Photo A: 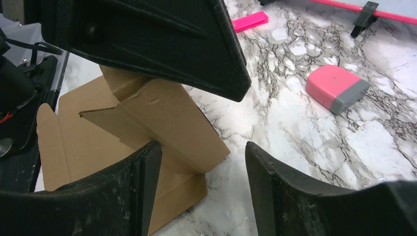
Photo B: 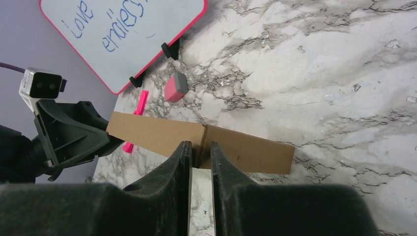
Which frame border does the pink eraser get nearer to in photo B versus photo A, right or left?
Left
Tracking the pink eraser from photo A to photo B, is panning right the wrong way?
Yes
